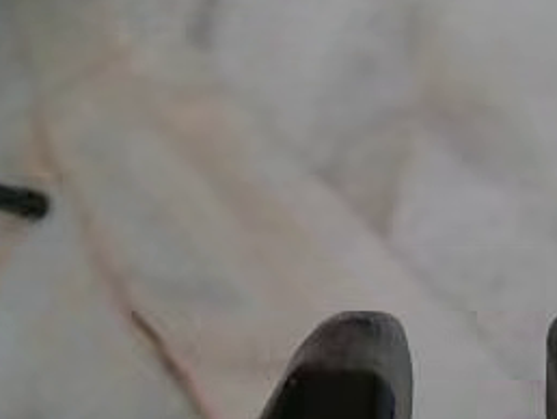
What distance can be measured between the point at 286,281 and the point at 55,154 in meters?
0.241

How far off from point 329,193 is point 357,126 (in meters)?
0.060

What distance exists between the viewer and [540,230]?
665 mm

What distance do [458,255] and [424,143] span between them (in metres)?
0.096

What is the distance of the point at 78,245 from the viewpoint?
0.751 metres

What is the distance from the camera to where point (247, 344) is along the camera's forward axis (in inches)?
27.24

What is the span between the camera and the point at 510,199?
0.676 meters

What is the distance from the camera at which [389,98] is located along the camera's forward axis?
0.716 metres

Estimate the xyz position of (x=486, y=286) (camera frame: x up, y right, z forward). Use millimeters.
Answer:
(-60, 162, 663)

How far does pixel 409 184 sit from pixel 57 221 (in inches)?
11.63

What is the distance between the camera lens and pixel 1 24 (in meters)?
0.874

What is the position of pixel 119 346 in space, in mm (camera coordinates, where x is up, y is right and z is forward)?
(-110, -123, 714)

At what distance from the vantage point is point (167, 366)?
70.1cm

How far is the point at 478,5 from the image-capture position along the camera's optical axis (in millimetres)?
728

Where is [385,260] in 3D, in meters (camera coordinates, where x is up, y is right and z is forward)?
(-0.040, 0.085, 0.684)

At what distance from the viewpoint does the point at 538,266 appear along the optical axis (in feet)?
2.159
